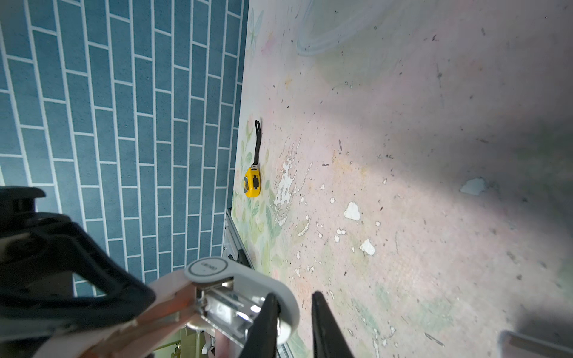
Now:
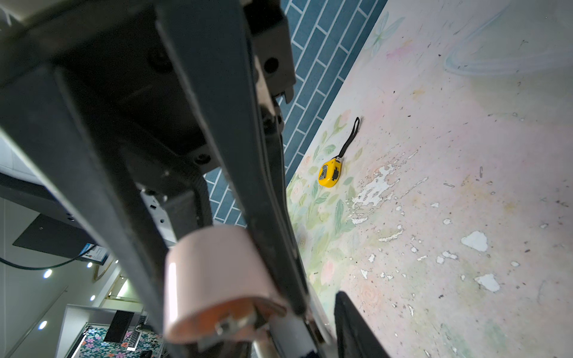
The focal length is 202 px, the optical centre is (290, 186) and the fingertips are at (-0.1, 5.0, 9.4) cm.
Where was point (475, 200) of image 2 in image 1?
[343, 173]
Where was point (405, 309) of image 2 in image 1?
[328, 295]
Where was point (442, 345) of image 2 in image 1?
[356, 319]
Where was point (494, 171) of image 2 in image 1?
[347, 141]
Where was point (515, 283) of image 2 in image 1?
[382, 241]
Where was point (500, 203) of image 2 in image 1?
[357, 170]
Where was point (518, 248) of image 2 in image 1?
[376, 208]
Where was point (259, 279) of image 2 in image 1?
out of view
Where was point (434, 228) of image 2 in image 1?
[327, 209]
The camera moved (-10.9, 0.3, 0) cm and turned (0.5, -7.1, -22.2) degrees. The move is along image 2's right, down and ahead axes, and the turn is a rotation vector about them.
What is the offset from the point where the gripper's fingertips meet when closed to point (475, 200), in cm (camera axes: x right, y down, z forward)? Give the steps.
Same point in image 1: (343, 173)
Lens distortion: small
Without the rotation = (343, 173) rotated by (-0.5, 7.1, 22.2) degrees = (371, 201)
Parallax in x = 371 - 475 = -104 px
Pixels from centre = 371 - 290 = 81 px
Depth = (focal length × move right - pixels from centre × move ahead) / parallax = (202 × (-10.9) - 81 × 0) / (-104) = (-2201.8 - 0) / (-104) = -2201.8 / (-104) = 21.2 cm
Right of the camera ≈ 19.4 cm
Down from the camera ≈ 1.3 cm
From the fingertips = (right, down, depth) - fingertips = (19.4, 1.3, 21.2) - (-0.1, 5.0, 9.4) = (19.5, -3.7, 11.8) cm
Is that point where the fingertips would close? no
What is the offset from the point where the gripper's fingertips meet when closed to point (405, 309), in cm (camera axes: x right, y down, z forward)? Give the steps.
Same point in image 1: (328, 295)
Lens distortion: small
Without the rotation = (328, 295) rotated by (-0.5, 7.1, 22.2) degrees = (308, 311)
Parallax in x = 308 - 405 = -97 px
Pixels from centre = 308 - 290 = 18 px
Depth = (focal length × move right - pixels from centre × move ahead) / parallax = (202 × (-10.9) - 18 × 0) / (-97) = (-2201.8 - 0) / (-97) = -2201.8 / (-97) = 22.7 cm
Right of the camera ≈ 12.9 cm
Down from the camera ≈ 12.9 cm
From the fingertips = (right, down, depth) - fingertips = (12.9, 12.9, 22.7) - (-0.1, 5.0, 9.4) = (13.0, 7.9, 13.3) cm
Is that point where the fingertips would close? no
